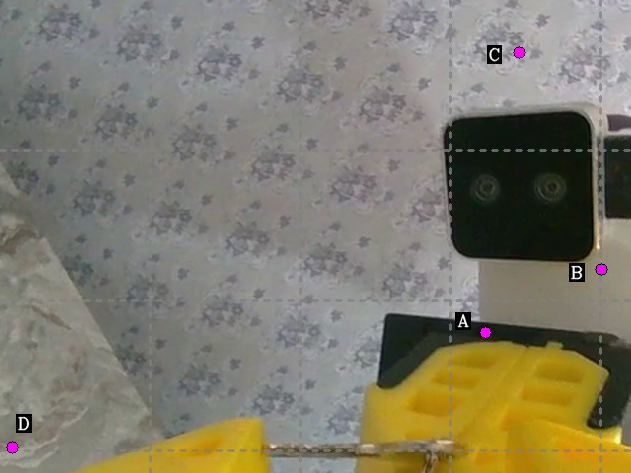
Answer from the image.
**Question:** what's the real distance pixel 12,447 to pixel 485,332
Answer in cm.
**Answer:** Estimated: 45.5 cm.

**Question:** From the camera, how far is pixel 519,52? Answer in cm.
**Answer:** Pixel 519,52 sits about 56.8 cm away.

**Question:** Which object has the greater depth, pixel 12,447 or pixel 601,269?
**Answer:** I think pixel 12,447.

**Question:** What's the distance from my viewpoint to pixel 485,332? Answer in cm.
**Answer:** Looks like 15.3 cm.

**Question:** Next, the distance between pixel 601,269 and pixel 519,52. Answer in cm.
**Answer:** Around 48.0 cm, point to point.

